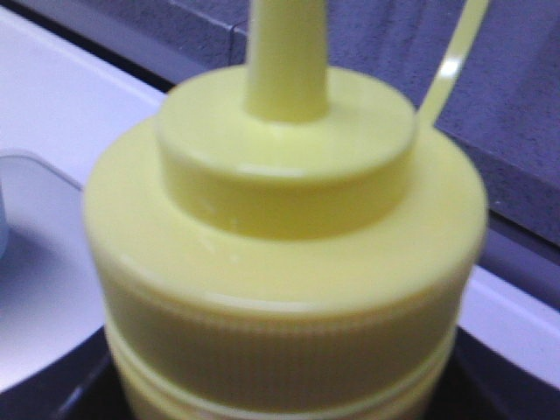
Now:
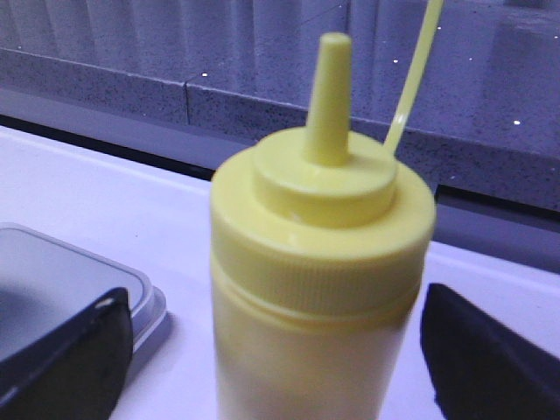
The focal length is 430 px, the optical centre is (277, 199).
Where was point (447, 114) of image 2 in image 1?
[510, 130]
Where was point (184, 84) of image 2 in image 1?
[231, 28]
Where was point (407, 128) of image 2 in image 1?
[466, 141]
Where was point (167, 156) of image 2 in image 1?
hidden
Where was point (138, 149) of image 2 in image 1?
[166, 80]
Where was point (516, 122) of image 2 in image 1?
out of view
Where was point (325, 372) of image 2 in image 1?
out of view
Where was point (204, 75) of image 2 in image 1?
hidden
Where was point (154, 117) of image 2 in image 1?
[191, 54]
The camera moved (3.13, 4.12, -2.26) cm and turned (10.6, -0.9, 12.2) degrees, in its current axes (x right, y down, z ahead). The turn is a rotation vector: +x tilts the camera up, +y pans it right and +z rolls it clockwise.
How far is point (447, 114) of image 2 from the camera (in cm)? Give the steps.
Match in image 1: (510, 130)
Lens distortion: small
Without the rotation = (510, 130) rotated by (-10.6, 0.9, -12.2) degrees = (502, 162)
Disparity in x = 502 − 447 = 55 px
Pixels from centre = 502 − 277 = 225 px
Depth = (focal length × move right − pixels from centre × move ahead) ÷ disparity = (430 × 3.13 − 225 × (-2.26)) ÷ 55 = (1345.9 − (-508.5)) ÷ 55 = 1854.4 ÷ 55 = 33.7 cm
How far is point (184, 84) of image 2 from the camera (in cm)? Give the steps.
Match in image 1: (231, 28)
Lens distortion: small
Without the rotation = (231, 28) rotated by (-10.6, 0.9, -12.2) degrees = (215, 126)
Disparity in y = 126 − 84 = 42 px
Pixels from centre = 126 − 199 = -73 px
Depth = (focal length × move down − pixels from centre × move ahead) ÷ disparity = (430 × 4.12 − (-73) × (-2.26)) ÷ 42 = (1771.6 − 164.98) ÷ 42 = 1606.62 ÷ 42 = 38.3 cm
